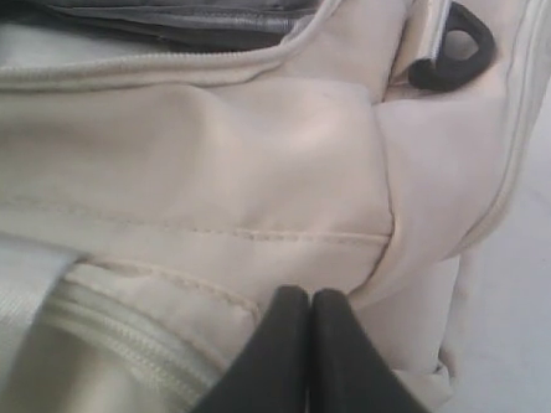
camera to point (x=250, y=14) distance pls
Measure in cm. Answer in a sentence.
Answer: Along the camera's viewing axis, point (x=250, y=14) is 33.3 cm out.
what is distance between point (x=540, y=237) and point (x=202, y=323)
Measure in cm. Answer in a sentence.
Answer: In the real scene, point (x=540, y=237) and point (x=202, y=323) are separated by 28.4 cm, point to point.
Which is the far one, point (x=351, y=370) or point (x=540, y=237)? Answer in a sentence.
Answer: Out of point (x=351, y=370) and point (x=540, y=237), the one further from the camera is point (x=540, y=237).
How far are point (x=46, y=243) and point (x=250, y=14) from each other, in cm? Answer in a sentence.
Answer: Point (x=250, y=14) lies at a distance from point (x=46, y=243) of about 21.7 cm.
